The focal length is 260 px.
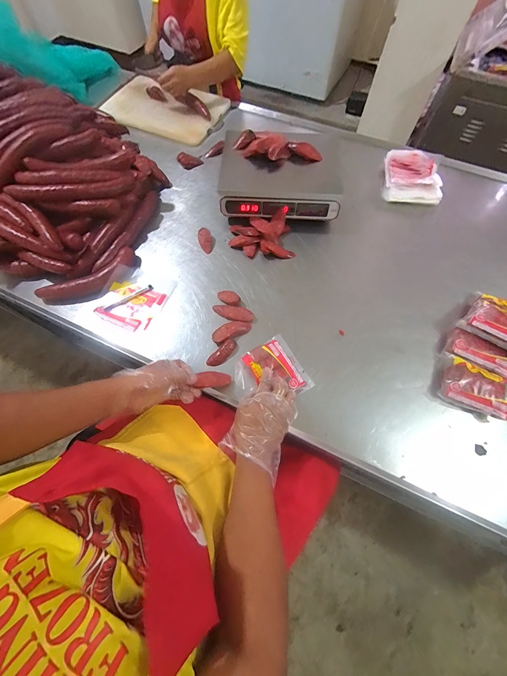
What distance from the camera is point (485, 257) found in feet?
2.563

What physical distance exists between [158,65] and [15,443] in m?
1.530

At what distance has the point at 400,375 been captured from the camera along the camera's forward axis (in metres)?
0.627

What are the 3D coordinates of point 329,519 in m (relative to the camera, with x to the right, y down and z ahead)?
(0.348, 0.828, 1.202)

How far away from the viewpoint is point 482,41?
3.951ft

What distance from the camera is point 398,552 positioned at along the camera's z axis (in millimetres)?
1153

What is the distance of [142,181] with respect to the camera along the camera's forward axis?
0.812 m

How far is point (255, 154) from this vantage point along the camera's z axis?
0.772 m

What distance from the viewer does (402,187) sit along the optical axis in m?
0.840

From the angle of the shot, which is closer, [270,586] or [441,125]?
[270,586]

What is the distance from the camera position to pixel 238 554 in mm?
383

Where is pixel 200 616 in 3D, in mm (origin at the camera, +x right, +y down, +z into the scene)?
(-56, 296, 281)

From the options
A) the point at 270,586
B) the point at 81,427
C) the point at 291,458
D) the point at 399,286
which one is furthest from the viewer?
the point at 399,286

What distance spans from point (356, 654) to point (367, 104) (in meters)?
2.746

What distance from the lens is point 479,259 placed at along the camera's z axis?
30.32 inches

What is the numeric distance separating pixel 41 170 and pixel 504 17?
6.452ft

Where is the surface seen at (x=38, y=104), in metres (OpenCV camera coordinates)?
(-0.589, -0.640, 0.721)

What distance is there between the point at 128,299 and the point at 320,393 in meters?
0.545

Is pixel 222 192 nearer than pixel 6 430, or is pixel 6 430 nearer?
pixel 6 430

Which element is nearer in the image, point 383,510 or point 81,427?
point 81,427

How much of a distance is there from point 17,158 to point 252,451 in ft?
2.999

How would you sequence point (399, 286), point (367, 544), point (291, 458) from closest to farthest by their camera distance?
point (291, 458) → point (399, 286) → point (367, 544)

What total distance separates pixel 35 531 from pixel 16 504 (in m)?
0.031
